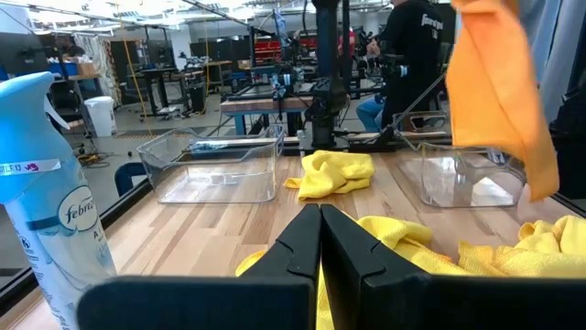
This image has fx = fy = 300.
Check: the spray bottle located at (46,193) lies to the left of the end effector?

Yep.

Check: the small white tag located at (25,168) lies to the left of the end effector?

Yep.

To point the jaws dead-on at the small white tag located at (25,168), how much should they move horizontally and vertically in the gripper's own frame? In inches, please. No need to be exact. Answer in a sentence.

Aligning the claw with the small white tag located at (25,168) in the end effector's frame takes 9 inches left and 1 inch down.

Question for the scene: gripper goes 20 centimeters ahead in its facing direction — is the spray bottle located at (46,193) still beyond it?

Nope.

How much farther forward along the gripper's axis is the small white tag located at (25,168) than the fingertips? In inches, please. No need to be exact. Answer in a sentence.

Along where the gripper points, the separation between its tips and the small white tag located at (25,168) is 5 inches.

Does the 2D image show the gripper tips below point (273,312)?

Nope.

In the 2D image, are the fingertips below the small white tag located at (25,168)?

Yep.

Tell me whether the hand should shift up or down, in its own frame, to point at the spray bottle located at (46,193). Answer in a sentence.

In the gripper's own frame, the vertical direction toward the spray bottle located at (46,193) is down.

